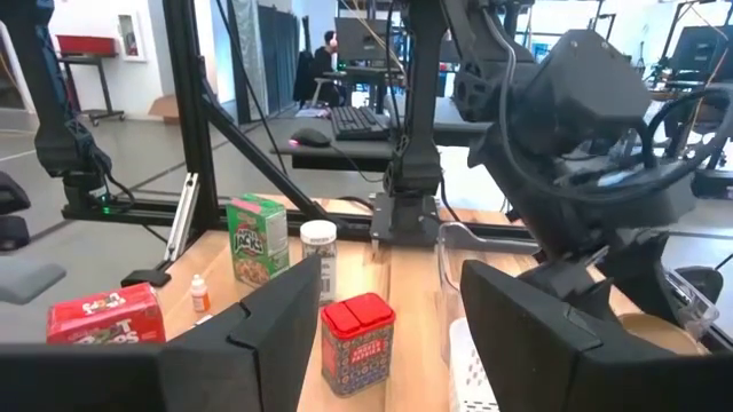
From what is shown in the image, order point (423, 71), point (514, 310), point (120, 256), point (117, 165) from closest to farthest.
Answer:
point (514, 310)
point (423, 71)
point (120, 256)
point (117, 165)

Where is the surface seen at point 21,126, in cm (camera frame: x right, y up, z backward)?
(-407.9, 97.4, -438.9)

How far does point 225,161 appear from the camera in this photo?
361.4 cm

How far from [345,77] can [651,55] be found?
3.51 metres

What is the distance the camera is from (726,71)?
130.37 inches

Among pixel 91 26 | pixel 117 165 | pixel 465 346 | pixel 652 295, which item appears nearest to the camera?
pixel 652 295

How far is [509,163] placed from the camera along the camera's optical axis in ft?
0.98

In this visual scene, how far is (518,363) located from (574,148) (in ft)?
0.78

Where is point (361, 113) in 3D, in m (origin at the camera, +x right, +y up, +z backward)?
(-0.007, 0.338, -1.332)

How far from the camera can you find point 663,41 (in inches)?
157.50

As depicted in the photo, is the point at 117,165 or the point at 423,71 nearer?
the point at 423,71

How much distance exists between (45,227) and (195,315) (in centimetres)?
273.5

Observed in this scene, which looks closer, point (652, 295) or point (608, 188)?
point (608, 188)

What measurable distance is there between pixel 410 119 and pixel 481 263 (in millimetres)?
495

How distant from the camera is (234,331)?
6.4 cm

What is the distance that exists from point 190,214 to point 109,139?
4.85 m

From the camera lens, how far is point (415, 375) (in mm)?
392

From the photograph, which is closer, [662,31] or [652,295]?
[652,295]

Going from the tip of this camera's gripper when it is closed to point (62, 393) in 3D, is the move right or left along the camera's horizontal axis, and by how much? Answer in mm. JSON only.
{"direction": "left", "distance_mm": 39}

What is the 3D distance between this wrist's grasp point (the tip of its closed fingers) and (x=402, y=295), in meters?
0.43

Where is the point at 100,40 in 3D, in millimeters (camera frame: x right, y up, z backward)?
(-3350, 2134, -4682)

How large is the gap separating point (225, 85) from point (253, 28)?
870mm

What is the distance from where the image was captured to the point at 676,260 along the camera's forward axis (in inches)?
92.88

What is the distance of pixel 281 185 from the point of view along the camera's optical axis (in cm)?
63.4

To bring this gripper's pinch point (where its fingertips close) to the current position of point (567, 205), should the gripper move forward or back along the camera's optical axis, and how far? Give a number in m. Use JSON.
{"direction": "forward", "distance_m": 0.173}

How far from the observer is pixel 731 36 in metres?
3.26

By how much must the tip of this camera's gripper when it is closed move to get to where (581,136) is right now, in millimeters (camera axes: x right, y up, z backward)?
(137, 67, -141)
